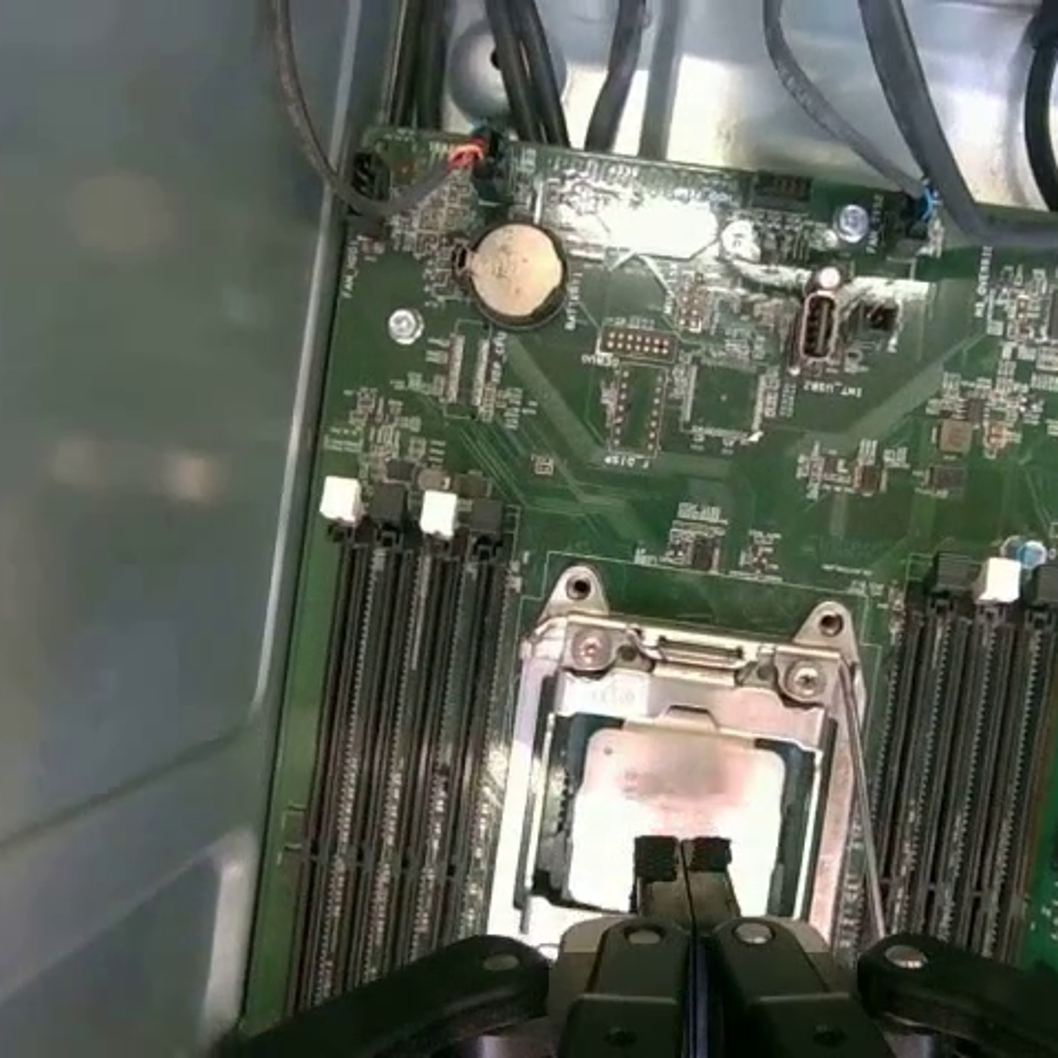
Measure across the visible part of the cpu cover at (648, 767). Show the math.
True size: about 7.5 cm
Edges: (512, 750), (851, 793)
Apparent size = sqrt((851 - 512)^2 + (793 - 750)^2) = 342 px
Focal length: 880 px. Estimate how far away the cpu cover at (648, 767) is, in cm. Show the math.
Distance = focal length * true size / apparent size = 880 * 7.5 / 342 = 19.3 cm
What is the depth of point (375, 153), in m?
0.186
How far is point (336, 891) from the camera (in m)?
0.194
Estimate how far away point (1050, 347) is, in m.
0.191
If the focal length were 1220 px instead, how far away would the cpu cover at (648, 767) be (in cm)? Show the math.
Distance = focal length * true size / apparent size = 1220 * 7.5 / 342 = 26.8 cm
